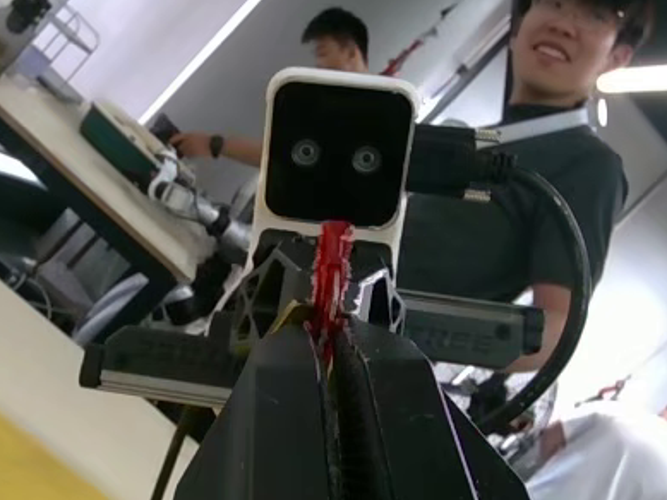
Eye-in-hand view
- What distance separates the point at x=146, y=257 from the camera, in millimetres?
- 1219 mm
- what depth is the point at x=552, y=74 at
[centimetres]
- 104.1 cm
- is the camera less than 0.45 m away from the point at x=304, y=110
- yes
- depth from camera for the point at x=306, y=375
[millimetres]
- 75 mm
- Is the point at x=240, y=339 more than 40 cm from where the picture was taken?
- no
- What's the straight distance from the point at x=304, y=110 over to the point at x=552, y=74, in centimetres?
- 92.4 cm
